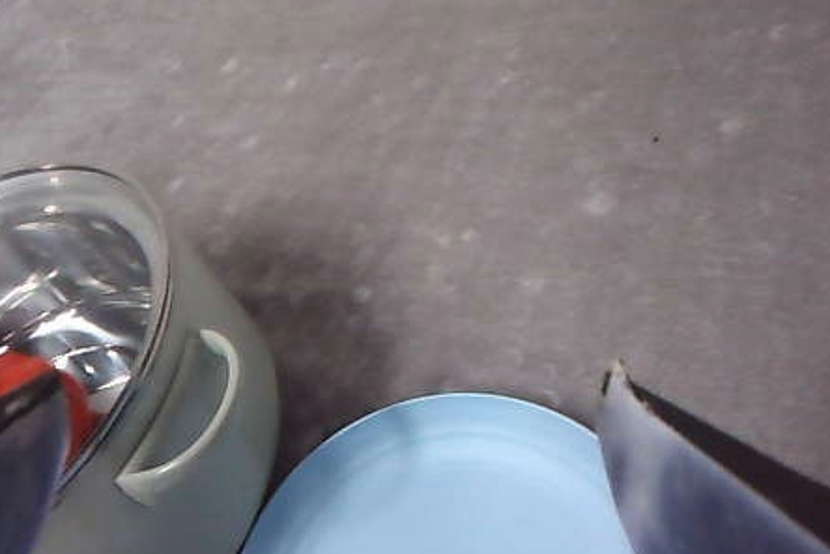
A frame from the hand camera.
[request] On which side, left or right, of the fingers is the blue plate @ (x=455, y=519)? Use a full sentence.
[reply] To bring the tool in line with the blue plate @ (x=455, y=519), nudge it right.
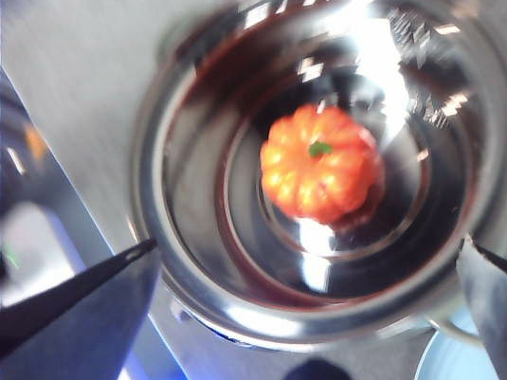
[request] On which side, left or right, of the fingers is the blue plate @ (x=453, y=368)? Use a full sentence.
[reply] To bring the tool in line with the blue plate @ (x=453, y=368), nudge it right.
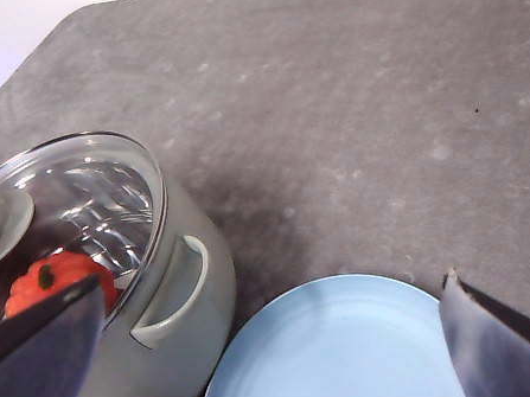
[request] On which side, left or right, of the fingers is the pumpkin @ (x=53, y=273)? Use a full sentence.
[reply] To bring the tool in line with the pumpkin @ (x=53, y=273), nudge it left.
